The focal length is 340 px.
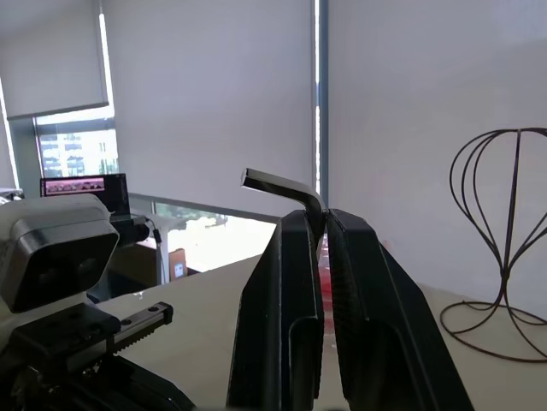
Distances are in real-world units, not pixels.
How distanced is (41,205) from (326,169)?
3.051ft

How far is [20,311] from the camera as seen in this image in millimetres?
142

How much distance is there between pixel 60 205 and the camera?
0.15 m

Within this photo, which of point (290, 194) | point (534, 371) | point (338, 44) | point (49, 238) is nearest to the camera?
point (290, 194)

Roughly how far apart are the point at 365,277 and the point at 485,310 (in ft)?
2.02

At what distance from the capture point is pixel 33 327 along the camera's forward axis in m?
0.15

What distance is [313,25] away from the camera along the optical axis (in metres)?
0.96

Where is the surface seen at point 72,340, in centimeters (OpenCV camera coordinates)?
(-8.9, 6.1, 15.0)

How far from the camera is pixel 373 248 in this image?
0.238 feet

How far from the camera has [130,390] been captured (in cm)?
15.5

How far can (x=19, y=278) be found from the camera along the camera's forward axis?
133 millimetres

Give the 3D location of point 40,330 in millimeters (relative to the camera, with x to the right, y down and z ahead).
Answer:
(-103, 57, 151)

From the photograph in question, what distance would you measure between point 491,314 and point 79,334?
0.58 m

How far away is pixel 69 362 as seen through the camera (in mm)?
146

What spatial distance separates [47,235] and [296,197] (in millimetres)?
105

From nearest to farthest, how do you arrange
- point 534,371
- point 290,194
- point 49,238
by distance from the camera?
point 290,194, point 49,238, point 534,371

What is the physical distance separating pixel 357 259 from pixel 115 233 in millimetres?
130

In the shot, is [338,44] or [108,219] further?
[338,44]

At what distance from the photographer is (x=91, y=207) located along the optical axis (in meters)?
0.16

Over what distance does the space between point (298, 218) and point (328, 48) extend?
3.203ft

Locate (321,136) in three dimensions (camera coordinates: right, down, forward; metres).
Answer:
(0.157, -0.206, 1.009)

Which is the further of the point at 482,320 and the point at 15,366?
the point at 482,320

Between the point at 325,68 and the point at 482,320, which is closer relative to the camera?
the point at 482,320
